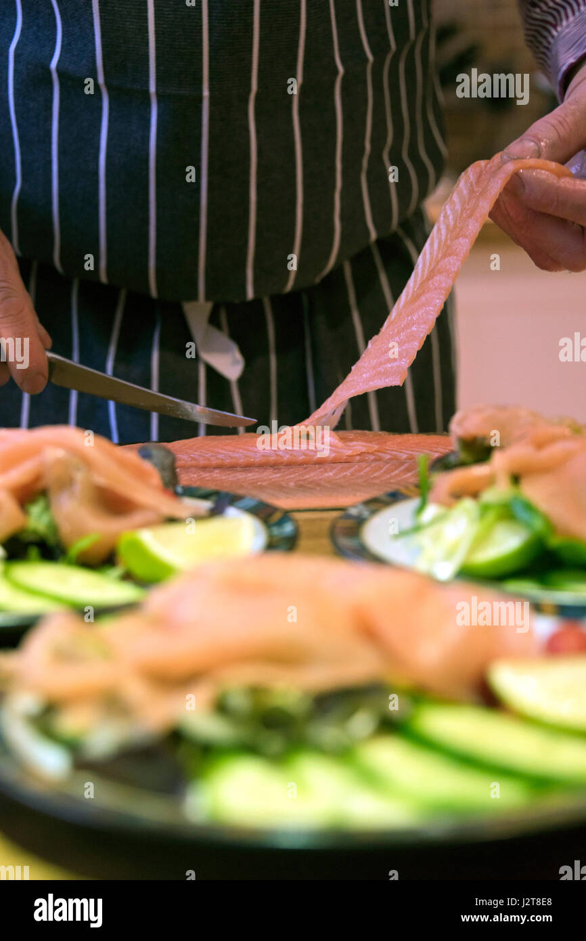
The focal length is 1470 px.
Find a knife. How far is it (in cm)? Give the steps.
Pixel: (134, 393)
Edge pixels: (49, 367), (252, 424)
Apparent size = sqrt((252 - 49)^2 + (424 - 367)^2) = 211 px
True size: about 14.1 cm
Depth = focal length * true size / apparent size = 1470 * 14.1 / 211 = 98.2 cm
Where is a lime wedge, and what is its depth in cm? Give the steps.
Pixel: (183, 545)
Edge pixels: (120, 559), (254, 531)
Apparent size = sqrt((254 - 120)^2 + (559 - 531)^2) = 137 px
True size: about 6.9 cm
Depth = focal length * true size / apparent size = 1470 * 6.9 / 137 = 74.0 cm
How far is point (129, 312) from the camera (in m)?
1.109
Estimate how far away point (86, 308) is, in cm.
111.0
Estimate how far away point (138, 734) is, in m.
0.585
